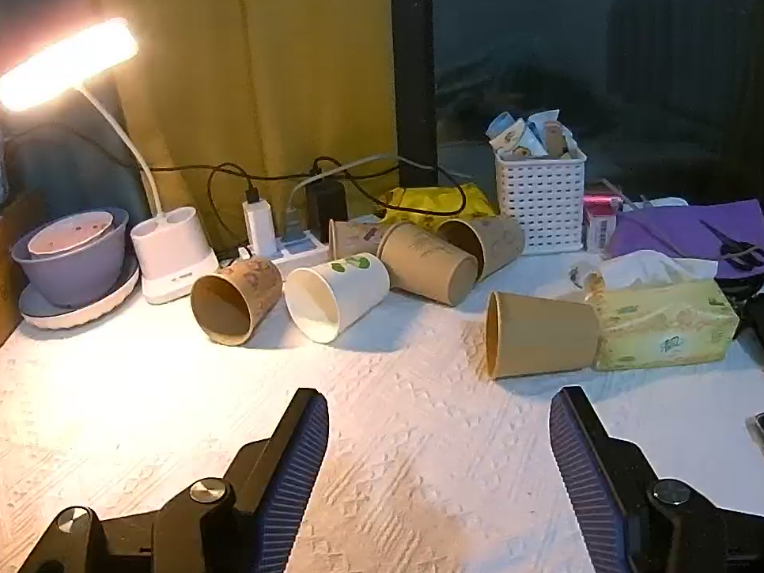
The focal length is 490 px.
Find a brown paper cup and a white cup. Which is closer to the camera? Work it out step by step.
Brown paper cup: at (531, 335), depth: about 34.7 cm
White cup: at (328, 295), depth: about 41.2 cm
Depths: 34.7 < 41.2
Closer: brown paper cup
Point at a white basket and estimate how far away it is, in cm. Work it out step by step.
Pixel: (539, 191)
Edge pixels: (540, 159), (545, 253)
Apparent size = sqrt((545 - 540)^2 + (253 - 159)^2) = 94 px
Actual size: about 10.9 cm
Depth = focal length * actual size / apparent size = 490 * 10.9 / 94 = 56.8 cm
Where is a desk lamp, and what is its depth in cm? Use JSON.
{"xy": [170, 245], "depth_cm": 51.2}
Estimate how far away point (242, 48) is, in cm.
46.7
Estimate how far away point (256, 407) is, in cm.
35.4
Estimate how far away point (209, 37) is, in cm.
44.7
